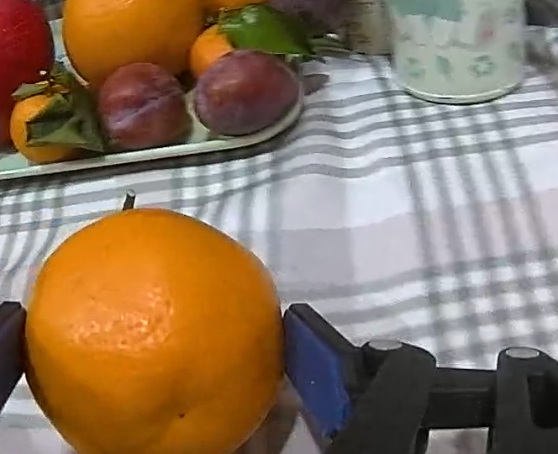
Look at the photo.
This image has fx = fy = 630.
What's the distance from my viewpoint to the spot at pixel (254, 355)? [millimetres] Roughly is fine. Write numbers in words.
One hundred twenty-eight millimetres
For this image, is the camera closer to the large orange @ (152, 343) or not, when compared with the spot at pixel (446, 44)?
Yes
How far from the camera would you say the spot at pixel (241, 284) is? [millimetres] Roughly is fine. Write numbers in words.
One hundred thirty-one millimetres
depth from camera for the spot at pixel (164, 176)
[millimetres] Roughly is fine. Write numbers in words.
Two hundred sixty-nine millimetres
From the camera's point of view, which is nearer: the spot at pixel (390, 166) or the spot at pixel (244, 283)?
The spot at pixel (244, 283)
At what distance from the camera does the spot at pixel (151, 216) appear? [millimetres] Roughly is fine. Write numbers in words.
One hundred thirty-nine millimetres
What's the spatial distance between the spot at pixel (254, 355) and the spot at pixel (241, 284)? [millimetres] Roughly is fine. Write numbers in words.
Fifteen millimetres
